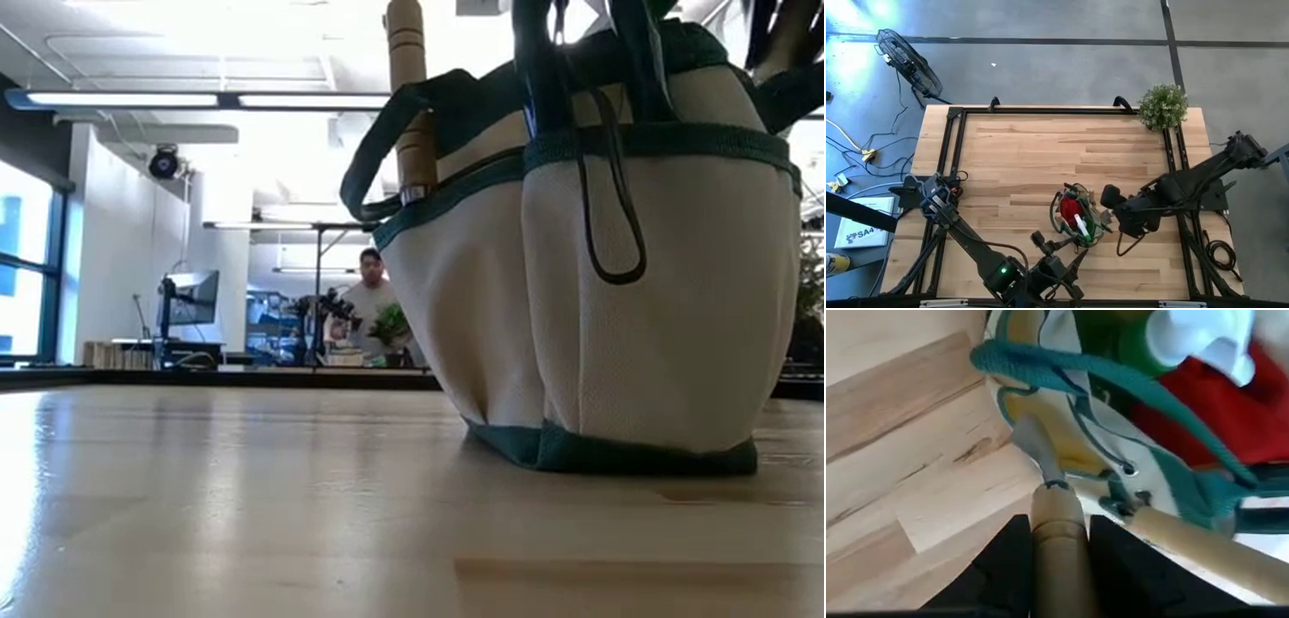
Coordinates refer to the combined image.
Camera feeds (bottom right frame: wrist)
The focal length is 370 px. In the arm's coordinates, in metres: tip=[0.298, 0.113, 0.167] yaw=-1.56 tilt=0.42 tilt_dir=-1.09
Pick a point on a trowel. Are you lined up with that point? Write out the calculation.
Trowel: pixel (1056, 507)
Where the gripper would land: (952, 451)
Gap right in the image ≈ -0.004 m
Gap up in the image ≈ 0.008 m, ignoring height (the point only appears below the landing spot because of the viewpoint)
Image right, in the arm's axes = (cos(yaw), sin(yaw)) = (cos(-1.56), sin(-1.56)) = (0.011, -1.000)
Image up, in the arm's axes = (-sin(yaw), cos(yaw)) = (1.000, 0.011)
Move = gap right × image right + gap up × image up = -0.004 × (0.011, -1.000) + 0.008 × (1.000, 0.011) = (0.008, 0.004) m
Goal = tip + move = (0.298, 0.113) + (0.008, 0.004) = (0.306, 0.117) m
Length of the move = √(0.008² + 0.004²) = 0.009 m
Lined up (within 0.02 m)? 0.009 < 0.02, so yes
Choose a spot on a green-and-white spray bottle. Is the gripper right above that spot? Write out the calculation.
Green-and-white spray bottle: pixel (1194, 310)
Where the gripper would land: (952, 451)
Gap right in the image ≈ 0.072 m
Gap up in the image ≈ 0.073 m
Image right, in the arm's axes = (cos(yaw), sin(yaw)) = (cos(-1.56), sin(-1.56)) = (0.011, -1.000)
Image up, in the arm's axes = (-sin(yaw), cos(yaw)) = (1.000, 0.011)
Move = gap right × image right + gap up × image up = 0.072 × (0.011, -1.000) + 0.073 × (1.000, 0.011) = (0.074, -0.071) m
Goal = tip + move = (0.298, 0.113) + (0.074, -0.071) = (0.372, 0.042) m
Length of the move = √(0.074² + (-0.071)²) = 0.103 m
Lined up (within 0.02 m)? 0.103 ≥ 0.02, so no
